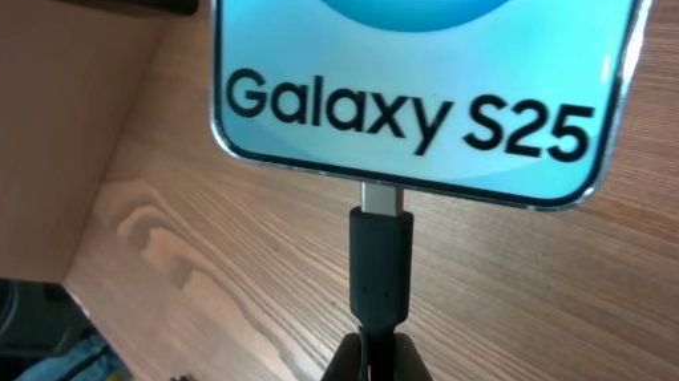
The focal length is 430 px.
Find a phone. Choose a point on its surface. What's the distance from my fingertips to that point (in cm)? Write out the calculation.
Where the fingertips would meet: pixel (377, 353), depth: about 9.5 cm
Phone: pixel (423, 72), depth: about 6.9 cm
Forward = object depth - fingertip depth = 6.9 - 9.5 = -2.6 cm
Right of the fingertips: about 0.7 cm
Down from the fingertips: about -5.5 cm
Straight-line distance = sqrt(forward^2 + right^2 + down^2) = sqrt((-2.6)^2 + 0.7^2 + (-5.5)^2) = 6.1 cm
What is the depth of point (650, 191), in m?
0.31
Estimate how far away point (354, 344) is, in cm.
8.4
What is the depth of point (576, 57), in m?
0.06
